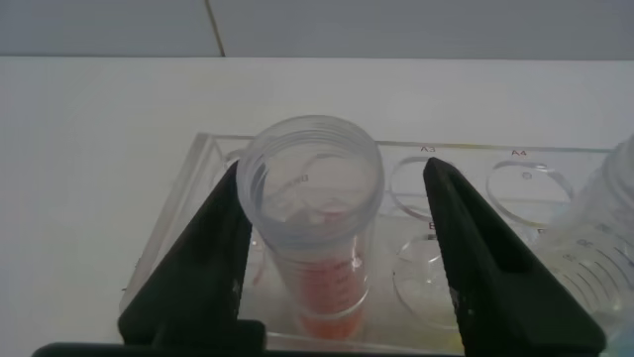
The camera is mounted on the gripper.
Ranking the spot at pixel x=138, y=49 and the spot at pixel x=415, y=219 by depth, the farther comes out as the spot at pixel x=138, y=49.
The spot at pixel x=456, y=71 sits 28.8cm from the camera.
The photo places the spot at pixel x=243, y=46 at a depth of 30.0cm.
Between the spot at pixel x=17, y=198 and the spot at pixel x=276, y=287, the one that lies farther from the camera is the spot at pixel x=17, y=198.
